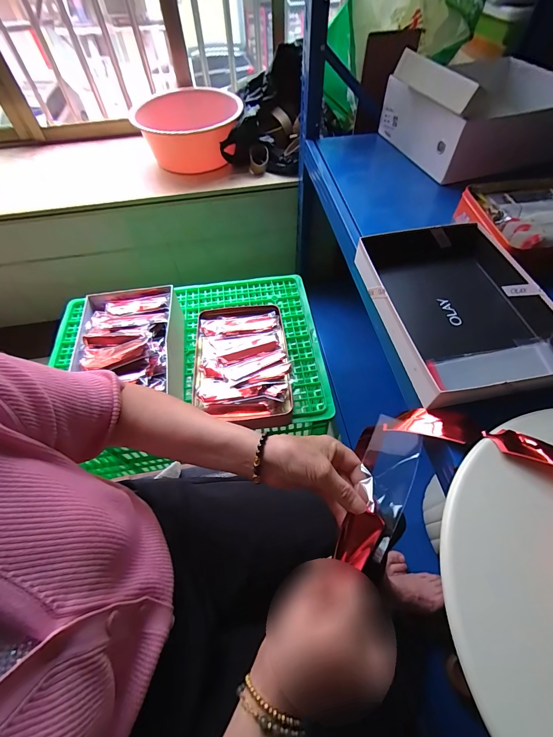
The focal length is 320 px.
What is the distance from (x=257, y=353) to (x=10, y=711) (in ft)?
1.89

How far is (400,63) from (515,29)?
0.43m

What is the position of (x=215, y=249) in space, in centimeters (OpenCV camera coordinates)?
(-23.3, -45.0, 120.5)

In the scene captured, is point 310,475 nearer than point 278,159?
Yes

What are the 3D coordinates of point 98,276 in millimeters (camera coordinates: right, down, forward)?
(-720, -371, 1288)

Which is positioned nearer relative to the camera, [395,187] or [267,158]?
[395,187]

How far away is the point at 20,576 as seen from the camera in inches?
7.61

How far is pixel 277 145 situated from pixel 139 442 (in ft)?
3.54

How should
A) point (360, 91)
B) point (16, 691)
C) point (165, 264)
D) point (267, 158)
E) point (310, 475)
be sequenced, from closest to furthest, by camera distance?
point (16, 691) → point (310, 475) → point (360, 91) → point (267, 158) → point (165, 264)

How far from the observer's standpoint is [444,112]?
0.66 m

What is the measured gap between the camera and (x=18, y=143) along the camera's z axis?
1276 millimetres

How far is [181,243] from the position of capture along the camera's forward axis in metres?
1.16

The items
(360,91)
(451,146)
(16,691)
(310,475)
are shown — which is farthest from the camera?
(360,91)

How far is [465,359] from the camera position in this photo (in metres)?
0.45

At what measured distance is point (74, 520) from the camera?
23.4 cm

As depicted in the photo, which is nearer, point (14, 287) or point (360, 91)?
point (360, 91)

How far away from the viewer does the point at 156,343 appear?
27.33 inches

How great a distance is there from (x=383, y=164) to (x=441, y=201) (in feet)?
0.90

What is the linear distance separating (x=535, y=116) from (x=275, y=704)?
101.3cm

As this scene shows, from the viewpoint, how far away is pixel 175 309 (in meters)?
0.81

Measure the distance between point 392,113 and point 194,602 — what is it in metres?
1.07

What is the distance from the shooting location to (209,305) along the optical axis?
0.88 meters

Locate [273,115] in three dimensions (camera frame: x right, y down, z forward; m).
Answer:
(-0.008, -0.806, 1.013)
